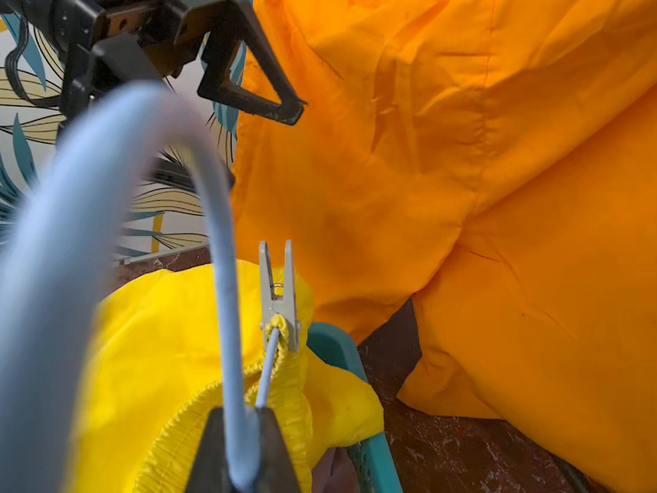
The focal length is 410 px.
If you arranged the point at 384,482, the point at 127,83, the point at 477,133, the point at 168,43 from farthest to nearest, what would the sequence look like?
the point at 477,133
the point at 384,482
the point at 168,43
the point at 127,83

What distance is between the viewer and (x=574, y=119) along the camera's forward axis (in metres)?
0.328

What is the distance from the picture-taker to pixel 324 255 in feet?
1.731

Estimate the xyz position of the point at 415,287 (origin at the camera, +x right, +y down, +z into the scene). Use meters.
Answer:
(0.084, 0.036, 0.461)

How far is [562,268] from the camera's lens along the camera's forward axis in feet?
1.338

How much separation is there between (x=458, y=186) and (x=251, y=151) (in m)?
0.245

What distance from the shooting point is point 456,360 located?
464 millimetres

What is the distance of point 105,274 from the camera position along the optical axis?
4.0cm

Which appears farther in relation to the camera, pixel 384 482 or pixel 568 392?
pixel 568 392

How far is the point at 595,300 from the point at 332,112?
0.912 ft

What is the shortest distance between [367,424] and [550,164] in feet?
0.762

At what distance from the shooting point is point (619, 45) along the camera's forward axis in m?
0.285

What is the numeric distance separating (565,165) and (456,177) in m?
0.078

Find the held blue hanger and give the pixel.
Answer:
(224, 290)

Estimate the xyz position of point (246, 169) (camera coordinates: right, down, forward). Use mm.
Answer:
(-110, -96, 524)

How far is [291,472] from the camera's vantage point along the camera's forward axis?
0.078 metres

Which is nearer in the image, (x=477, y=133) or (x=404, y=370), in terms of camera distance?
(x=477, y=133)

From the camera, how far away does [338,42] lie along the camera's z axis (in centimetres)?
36.3
